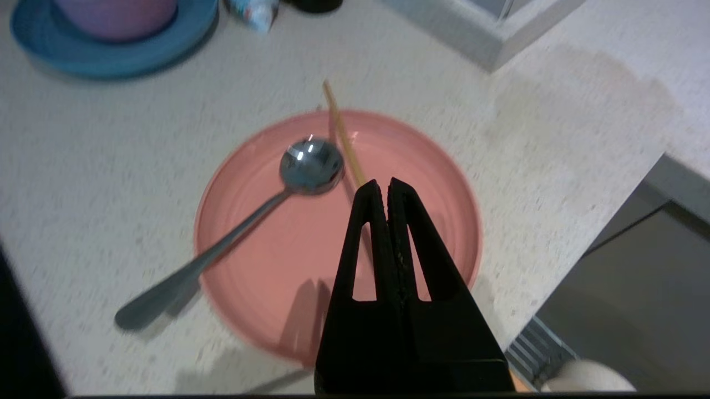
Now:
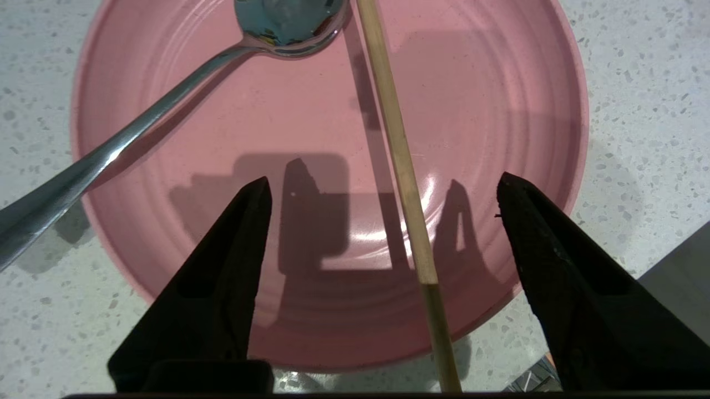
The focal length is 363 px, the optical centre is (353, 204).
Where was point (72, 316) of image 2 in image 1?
[170, 368]
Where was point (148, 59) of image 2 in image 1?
[231, 203]
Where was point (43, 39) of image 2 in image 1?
[159, 198]
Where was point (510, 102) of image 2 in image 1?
[439, 211]
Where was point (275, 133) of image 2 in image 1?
[304, 239]
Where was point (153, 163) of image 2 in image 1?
[232, 261]
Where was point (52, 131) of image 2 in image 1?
[161, 250]
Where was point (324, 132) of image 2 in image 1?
[334, 237]
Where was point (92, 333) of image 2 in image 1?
[183, 380]
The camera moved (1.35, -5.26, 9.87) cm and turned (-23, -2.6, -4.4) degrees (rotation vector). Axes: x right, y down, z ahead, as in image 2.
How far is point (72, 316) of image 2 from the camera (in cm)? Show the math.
In image 1: (170, 368)
Lens distortion: small
With the camera's turn undone = (170, 368) rotated by (23, 2.6, 4.4) degrees = (199, 199)
Shift in x = 199 - 72 = 127 px
Pixels from centre = 199 - 353 = -154 px
Depth = (focal length * move right - pixels from centre * move ahead) / shift = (363 * 1.35 - (-154) * 9.87) / 127 = (490.05 - (-1519.98)) / 127 = 2010.03 / 127 = 15.8 cm
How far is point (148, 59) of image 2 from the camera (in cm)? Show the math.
In image 1: (231, 203)
Lens distortion: small
With the camera's turn undone = (231, 203) rotated by (23, 2.6, 4.4) degrees = (245, 40)
Shift in x = 245 - 148 = 97 px
Pixels from centre = 245 - 353 = -108 px
Depth = (focal length * move right - pixels from centre * move ahead) / shift = (363 * 1.35 - (-108) * 9.87) / 97 = (490.05 - (-1065.96)) / 97 = 1556.01 / 97 = 16.0 cm
